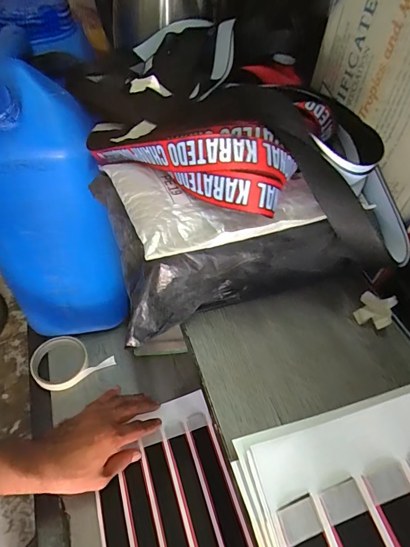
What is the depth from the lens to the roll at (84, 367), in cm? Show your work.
Edge pixels: (44, 390), (112, 355)
Real size parallel to the image plane ≈ 12.6 cm
Size in pixels = √((112 - 44)² + (390 - 355)²) = 76 px
Focal length ≈ 370 px
Distance = focal length · real size / size in pixels = 370 · 12.6 / 76 = 61.3 cm
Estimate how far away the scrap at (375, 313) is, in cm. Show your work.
Edge pixels: (353, 313), (391, 324)
Real size parallel to the image plane ≈ 3.9 cm
Size in pixels = √((391 - 353)² + (324 - 313)²) = 40 px
Distance = focal length · real size / size in pixels = 370 · 3.9 / 40 = 36.1 cm
